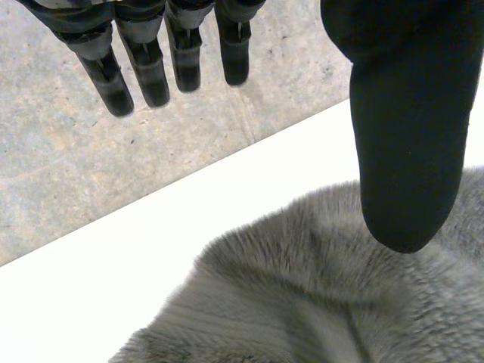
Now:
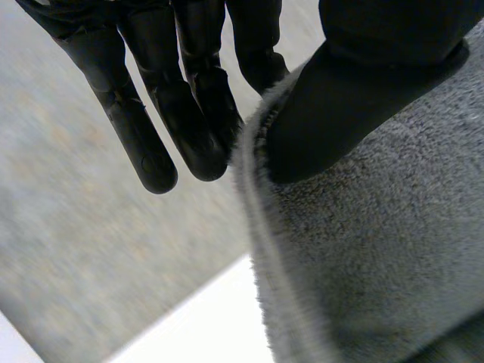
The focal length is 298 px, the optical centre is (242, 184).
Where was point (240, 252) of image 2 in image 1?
[193, 166]
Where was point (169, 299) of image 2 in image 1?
[96, 205]
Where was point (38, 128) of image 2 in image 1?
out of view
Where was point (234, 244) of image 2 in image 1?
[188, 154]
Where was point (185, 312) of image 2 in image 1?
[112, 222]
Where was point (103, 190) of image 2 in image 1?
[11, 41]
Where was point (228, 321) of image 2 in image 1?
[159, 237]
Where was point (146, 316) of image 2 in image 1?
[63, 220]
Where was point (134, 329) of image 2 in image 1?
[45, 233]
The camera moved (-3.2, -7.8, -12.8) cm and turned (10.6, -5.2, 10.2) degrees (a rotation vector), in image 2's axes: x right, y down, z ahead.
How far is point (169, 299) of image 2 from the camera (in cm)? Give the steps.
Match in image 1: (96, 205)
Lens distortion: small
Without the rotation = (96, 205) rotated by (-10.6, 5.2, -10.2) degrees = (134, 283)
Shift in x = 134 - 169 = -35 px
Pixels from centre = 134 - 242 = -108 px
Depth = (focal length × move right - pixels from centre × move ahead) / shift = (298 × (-3.2) - (-108) × (-12.8)) / (-35) = (-953.6 - 1382.4) / (-35) = -2336 / (-35) = 66.7 cm
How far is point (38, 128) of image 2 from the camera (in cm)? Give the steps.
Match in image 1: out of view, so can't triangulate
Depth by eye ≈ 58.3 cm
